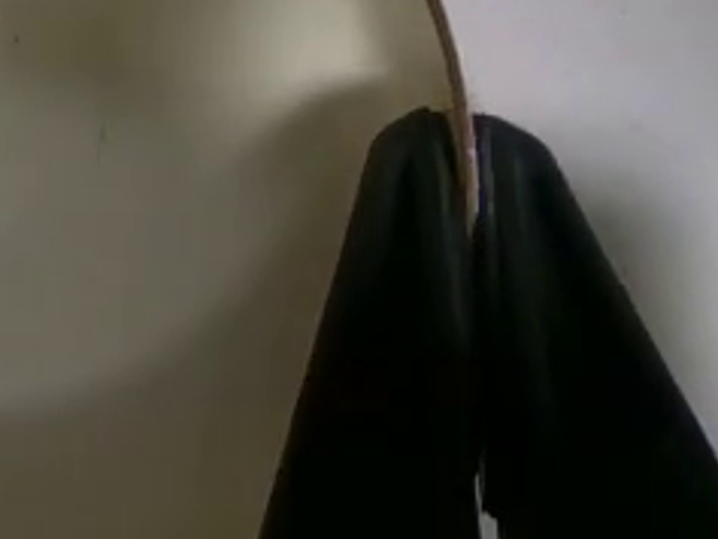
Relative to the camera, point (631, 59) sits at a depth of 16.1 cm.
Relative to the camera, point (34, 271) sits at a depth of 16.8 cm.
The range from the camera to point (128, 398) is 16.6 cm.
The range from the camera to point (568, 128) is 16.1 cm.
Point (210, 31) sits 16.0 cm from the camera.
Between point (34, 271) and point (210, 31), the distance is 5.0 cm.
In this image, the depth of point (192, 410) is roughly 16.4 cm.
